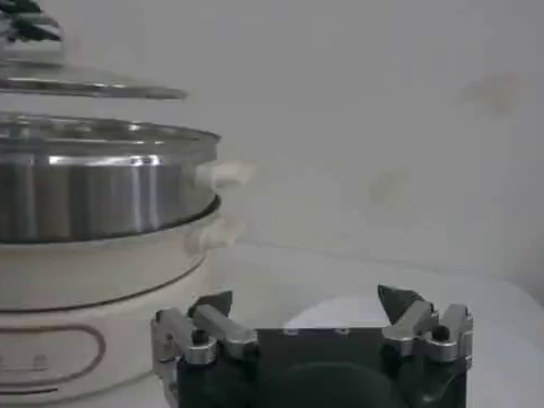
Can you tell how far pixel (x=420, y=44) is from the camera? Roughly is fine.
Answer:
Roughly 59 cm from the viewpoint.
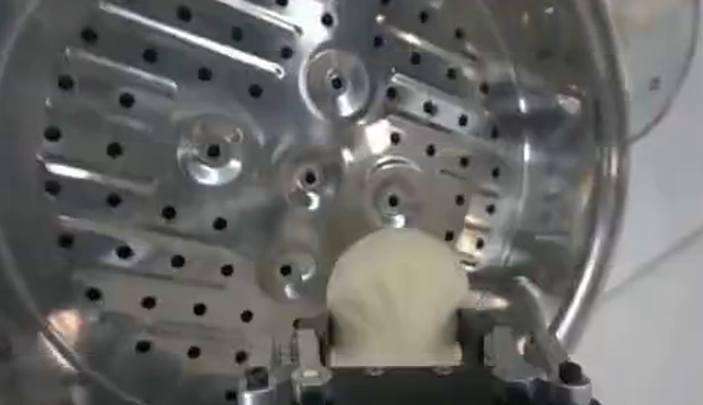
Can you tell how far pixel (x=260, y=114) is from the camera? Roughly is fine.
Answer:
Roughly 24 cm from the viewpoint.
